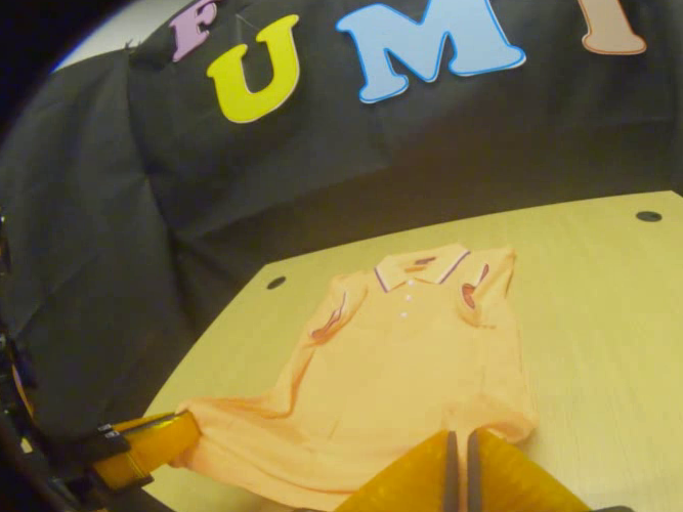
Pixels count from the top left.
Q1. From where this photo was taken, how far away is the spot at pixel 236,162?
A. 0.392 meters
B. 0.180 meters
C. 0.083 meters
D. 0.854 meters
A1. D

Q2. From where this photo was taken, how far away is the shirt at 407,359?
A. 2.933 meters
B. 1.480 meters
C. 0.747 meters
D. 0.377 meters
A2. D

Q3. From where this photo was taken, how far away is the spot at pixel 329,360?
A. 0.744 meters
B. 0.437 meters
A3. B

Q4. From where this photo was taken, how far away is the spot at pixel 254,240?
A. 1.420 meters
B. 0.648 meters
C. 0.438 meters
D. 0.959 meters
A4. D

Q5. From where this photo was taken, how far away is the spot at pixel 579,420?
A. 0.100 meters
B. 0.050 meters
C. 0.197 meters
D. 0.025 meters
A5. C

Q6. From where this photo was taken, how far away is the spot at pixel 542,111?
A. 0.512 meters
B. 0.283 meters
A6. A

